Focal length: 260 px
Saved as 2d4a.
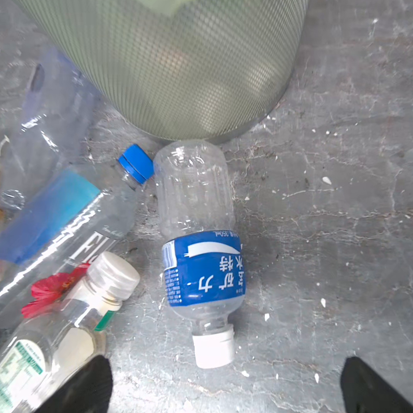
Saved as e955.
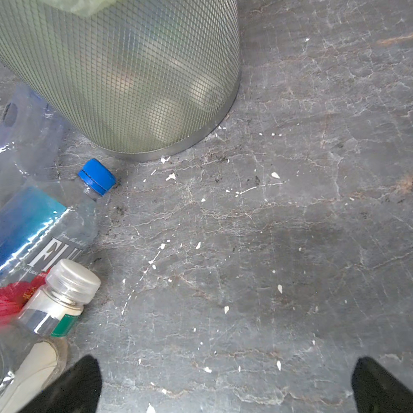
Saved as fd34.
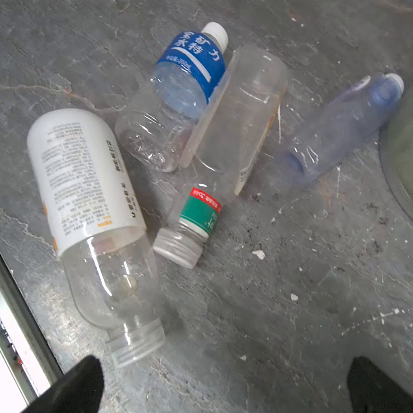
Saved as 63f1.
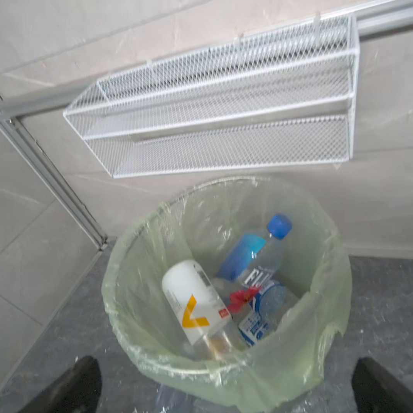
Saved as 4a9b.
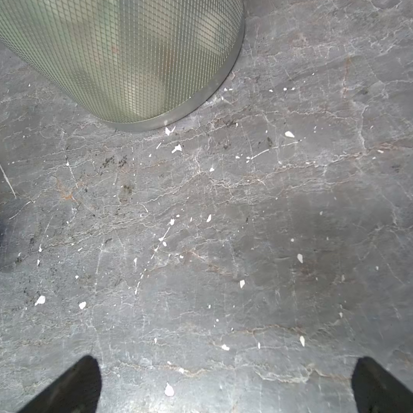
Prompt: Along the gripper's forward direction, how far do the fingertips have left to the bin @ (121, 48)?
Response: Estimated 15.7 cm.

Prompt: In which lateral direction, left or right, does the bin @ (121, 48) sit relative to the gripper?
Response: Left, that's it.

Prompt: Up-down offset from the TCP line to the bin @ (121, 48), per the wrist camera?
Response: Approximately 10.6 cm up.

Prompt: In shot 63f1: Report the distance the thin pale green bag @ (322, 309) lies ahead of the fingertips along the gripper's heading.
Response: Around 10.1 cm to go.

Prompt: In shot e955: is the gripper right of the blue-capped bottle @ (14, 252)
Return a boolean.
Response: True

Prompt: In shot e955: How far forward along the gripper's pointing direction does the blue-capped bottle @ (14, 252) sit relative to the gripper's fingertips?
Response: About 12.0 cm, forward only.

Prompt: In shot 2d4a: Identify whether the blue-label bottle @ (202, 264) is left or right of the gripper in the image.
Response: left

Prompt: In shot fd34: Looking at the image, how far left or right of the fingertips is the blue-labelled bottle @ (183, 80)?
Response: Best guess: 3.8 cm left.

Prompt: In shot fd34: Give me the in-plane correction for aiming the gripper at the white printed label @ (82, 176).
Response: 10.2 cm left and 2.9 cm up to line up with the white printed label @ (82, 176).

